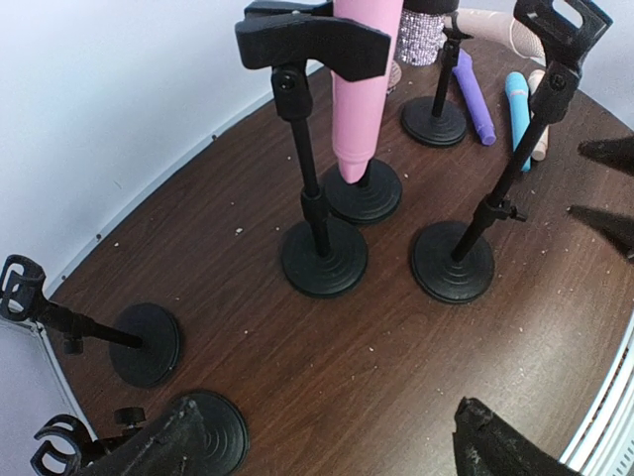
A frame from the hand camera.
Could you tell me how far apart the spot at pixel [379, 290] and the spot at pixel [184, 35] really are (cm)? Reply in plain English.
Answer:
The vector from the spot at pixel [379, 290] to the spot at pixel [184, 35] has a length of 45.4cm.
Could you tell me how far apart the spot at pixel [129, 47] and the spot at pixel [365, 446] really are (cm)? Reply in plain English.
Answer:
The vector from the spot at pixel [129, 47] to the spot at pixel [365, 446] has a length of 58.2cm.
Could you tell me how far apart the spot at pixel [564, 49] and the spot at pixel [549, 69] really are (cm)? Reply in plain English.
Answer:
The vector from the spot at pixel [564, 49] to the spot at pixel [549, 69] has a length of 2.1cm.
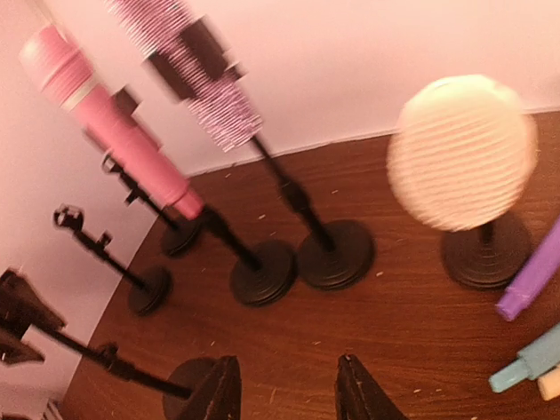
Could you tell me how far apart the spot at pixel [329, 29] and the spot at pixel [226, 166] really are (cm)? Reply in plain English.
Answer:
The vector from the spot at pixel [329, 29] to the spot at pixel [226, 166] has a length of 45.6cm.
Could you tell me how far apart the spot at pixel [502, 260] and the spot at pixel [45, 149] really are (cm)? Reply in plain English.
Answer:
The vector from the spot at pixel [502, 260] to the spot at pixel [45, 149] has a length of 86.4cm.
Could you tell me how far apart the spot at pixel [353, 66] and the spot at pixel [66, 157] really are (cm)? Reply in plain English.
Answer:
The vector from the spot at pixel [353, 66] to the spot at pixel [66, 157] has a length of 67.2cm.
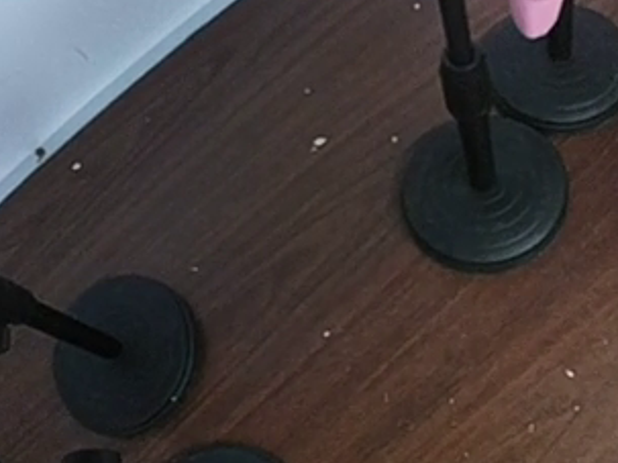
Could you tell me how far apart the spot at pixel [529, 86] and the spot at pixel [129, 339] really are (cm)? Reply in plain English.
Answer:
The vector from the spot at pixel [529, 86] to the spot at pixel [129, 339] has a length of 32.1cm.
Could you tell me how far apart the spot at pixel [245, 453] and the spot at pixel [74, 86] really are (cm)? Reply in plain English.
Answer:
The vector from the spot at pixel [245, 453] to the spot at pixel [74, 86] has a length of 36.3cm.
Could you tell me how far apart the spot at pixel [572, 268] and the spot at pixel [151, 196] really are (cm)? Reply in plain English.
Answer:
The vector from the spot at pixel [572, 268] to the spot at pixel [151, 196] has a length of 31.1cm.
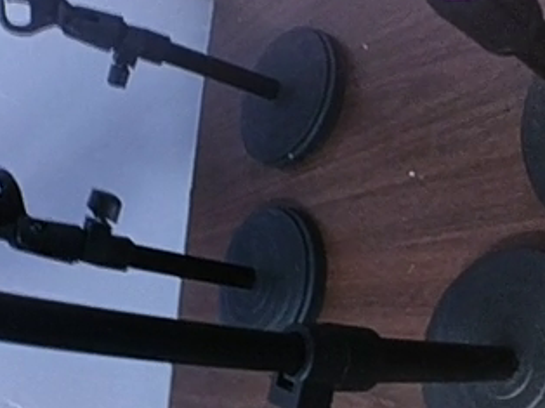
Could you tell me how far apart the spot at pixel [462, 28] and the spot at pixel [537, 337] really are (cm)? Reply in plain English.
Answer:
The vector from the spot at pixel [462, 28] to the spot at pixel [537, 337] has a length of 14.6cm.
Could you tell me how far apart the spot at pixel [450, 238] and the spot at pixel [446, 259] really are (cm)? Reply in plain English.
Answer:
The vector from the spot at pixel [450, 238] to the spot at pixel [446, 259] has a length of 1.2cm.
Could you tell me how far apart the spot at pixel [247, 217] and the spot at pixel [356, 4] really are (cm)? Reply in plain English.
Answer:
The vector from the spot at pixel [247, 217] to the spot at pixel [356, 4] has a length of 18.3cm.
